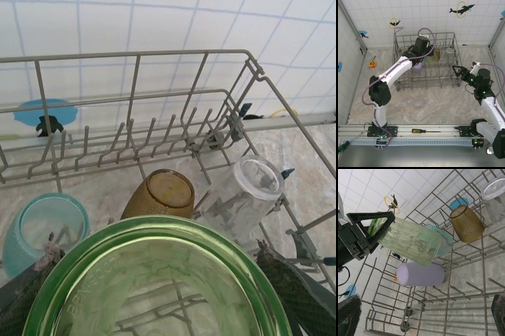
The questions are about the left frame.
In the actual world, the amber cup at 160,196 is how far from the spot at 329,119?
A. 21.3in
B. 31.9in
A.
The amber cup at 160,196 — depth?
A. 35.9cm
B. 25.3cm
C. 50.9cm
B.
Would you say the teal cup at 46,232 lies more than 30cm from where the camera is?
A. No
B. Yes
A.
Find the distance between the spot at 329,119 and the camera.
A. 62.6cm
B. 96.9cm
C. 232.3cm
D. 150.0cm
A.
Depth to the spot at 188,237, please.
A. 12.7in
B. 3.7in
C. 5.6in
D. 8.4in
B.
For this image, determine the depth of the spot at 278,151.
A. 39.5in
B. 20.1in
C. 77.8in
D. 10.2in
B.
